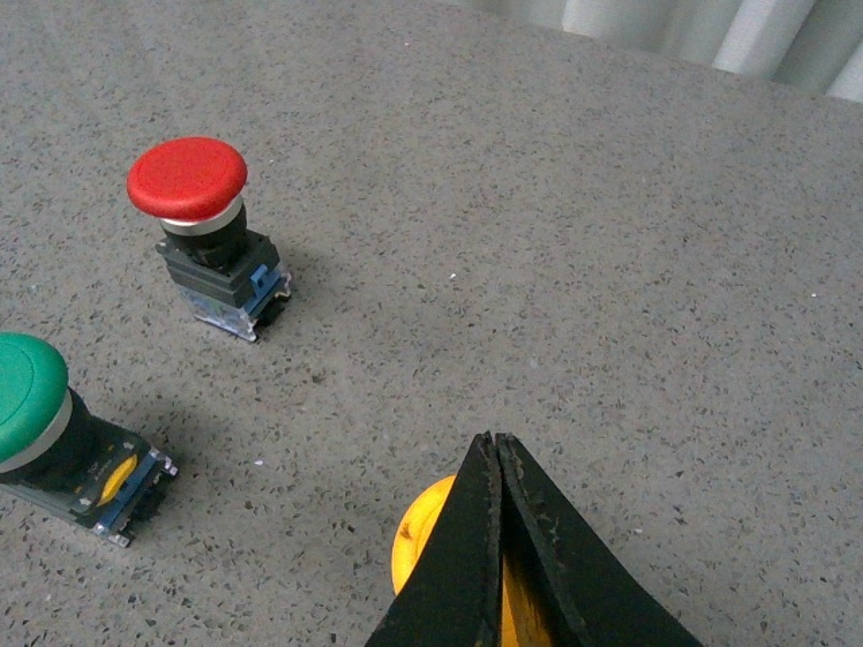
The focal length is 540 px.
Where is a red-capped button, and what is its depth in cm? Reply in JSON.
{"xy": [186, 178], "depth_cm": 18.4}
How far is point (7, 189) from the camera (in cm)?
29.0
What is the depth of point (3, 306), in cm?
24.5
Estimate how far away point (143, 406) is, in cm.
21.8
